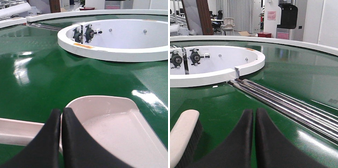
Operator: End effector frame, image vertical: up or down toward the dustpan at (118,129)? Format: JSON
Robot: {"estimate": "down"}
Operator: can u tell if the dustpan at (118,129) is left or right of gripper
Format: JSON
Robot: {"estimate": "right"}
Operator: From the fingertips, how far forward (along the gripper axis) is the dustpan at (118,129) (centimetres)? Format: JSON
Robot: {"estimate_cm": 14.4}
